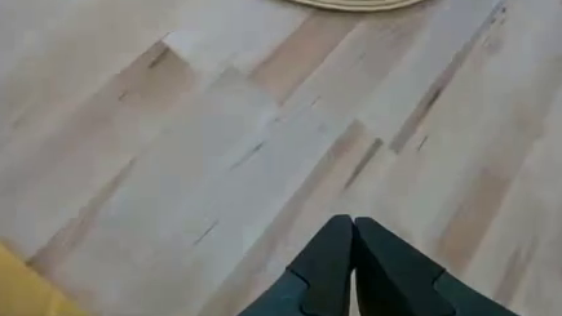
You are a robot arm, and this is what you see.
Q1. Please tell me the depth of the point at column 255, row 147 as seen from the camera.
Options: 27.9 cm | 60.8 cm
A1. 27.9 cm

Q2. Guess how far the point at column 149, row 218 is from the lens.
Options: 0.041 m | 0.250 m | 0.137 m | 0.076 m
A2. 0.250 m

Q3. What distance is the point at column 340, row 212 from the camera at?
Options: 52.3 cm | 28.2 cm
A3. 28.2 cm

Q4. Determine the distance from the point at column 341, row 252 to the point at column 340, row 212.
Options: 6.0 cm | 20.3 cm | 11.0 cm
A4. 20.3 cm

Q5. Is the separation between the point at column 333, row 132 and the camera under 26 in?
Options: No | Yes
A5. Yes

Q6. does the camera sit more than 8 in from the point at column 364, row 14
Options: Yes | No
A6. Yes

